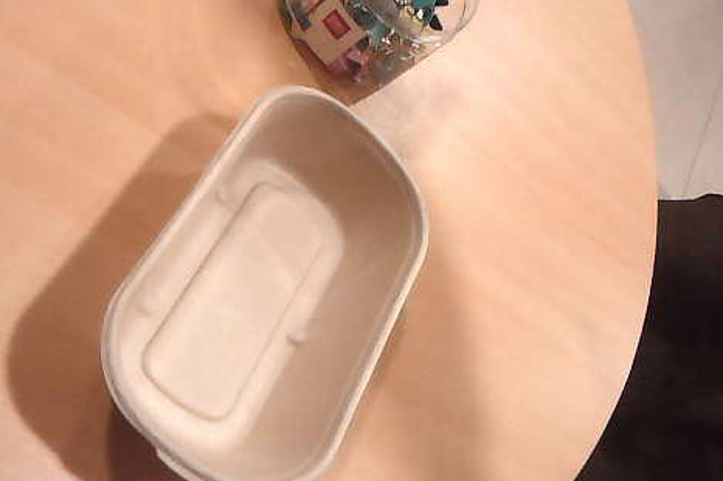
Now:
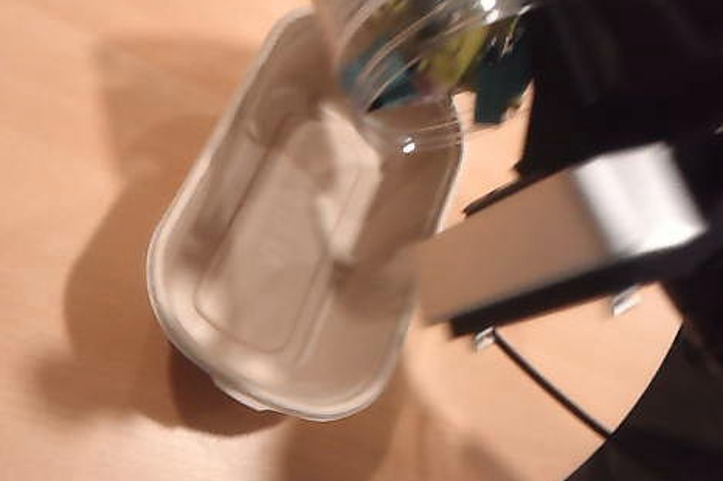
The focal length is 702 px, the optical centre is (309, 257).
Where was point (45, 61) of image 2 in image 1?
[24, 102]
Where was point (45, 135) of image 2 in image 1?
[14, 177]
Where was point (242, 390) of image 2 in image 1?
[181, 461]
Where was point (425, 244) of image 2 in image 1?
moved
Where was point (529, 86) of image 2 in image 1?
moved
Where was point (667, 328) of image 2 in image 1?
[594, 430]
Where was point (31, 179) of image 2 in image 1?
out of view
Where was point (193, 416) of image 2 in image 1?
out of view
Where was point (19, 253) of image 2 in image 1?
out of view
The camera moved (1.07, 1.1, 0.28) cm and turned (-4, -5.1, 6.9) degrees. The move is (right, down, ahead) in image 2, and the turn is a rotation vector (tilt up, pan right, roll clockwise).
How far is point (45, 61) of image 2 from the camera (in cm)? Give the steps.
Match in image 1: (24, 102)
Lens distortion: small
With the camera's turn undone = (24, 102) rotated by (4, 5.1, -6.9) degrees = (71, 87)
Shift in x = 71 - 45 = 26 px
Pixels from centre = 71 - 309 = -238 px
Depth = (focal length · move right - pixels from centre · move ahead) / shift = (702 · 1.07 - (-238) · 0.28) / 26 = (751.14 - (-66.64)) / 26 = 817.78 / 26 = 31.5 cm
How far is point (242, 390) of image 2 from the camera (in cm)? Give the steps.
Match in image 1: (181, 461)
Lens distortion: small
With the camera's turn undone = (181, 461) rotated by (4, 5.1, -6.9) degrees = (268, 417)
Shift in y = 417 - 390 = 27 px
Pixels from centre = 417 - 257 = 160 px
Depth = (focal length · move down - pixels from centre · move ahead) / shift = (702 · 1.1 - 160 · 0.28) / 27 = (772.2 - 44.8) / 27 = 727.4 / 27 = 26.9 cm
